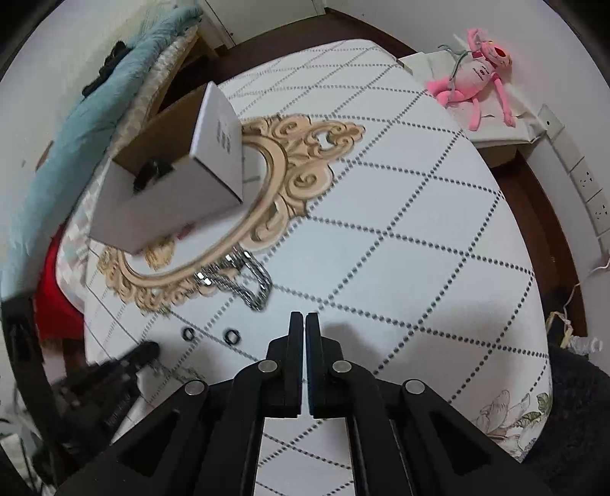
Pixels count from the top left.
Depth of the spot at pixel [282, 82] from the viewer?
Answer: 24.4 cm
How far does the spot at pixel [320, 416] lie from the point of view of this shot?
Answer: 6.5 cm
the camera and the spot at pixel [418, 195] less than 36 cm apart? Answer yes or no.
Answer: yes
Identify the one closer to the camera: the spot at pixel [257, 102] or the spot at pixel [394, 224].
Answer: the spot at pixel [394, 224]
